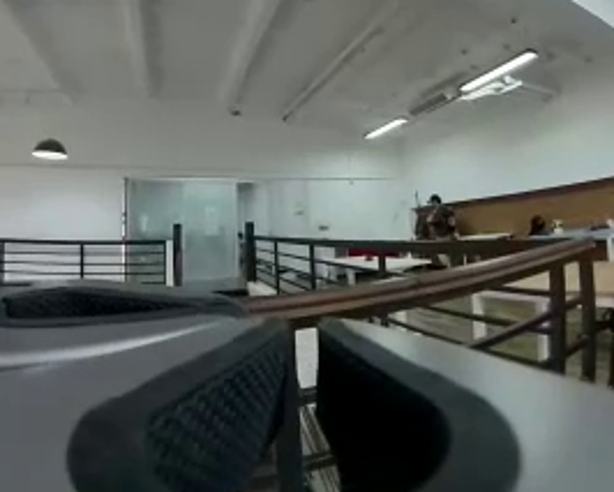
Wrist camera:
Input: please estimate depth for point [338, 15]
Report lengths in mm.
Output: 3354 millimeters
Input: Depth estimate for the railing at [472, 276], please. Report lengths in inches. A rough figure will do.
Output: 38 inches
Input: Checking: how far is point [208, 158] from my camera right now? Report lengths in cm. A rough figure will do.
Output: 609 centimeters
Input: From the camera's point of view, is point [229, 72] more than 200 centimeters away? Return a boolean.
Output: true
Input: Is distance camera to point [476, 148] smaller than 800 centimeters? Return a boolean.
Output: true
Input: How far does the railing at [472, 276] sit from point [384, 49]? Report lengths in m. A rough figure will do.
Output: 4.08 meters
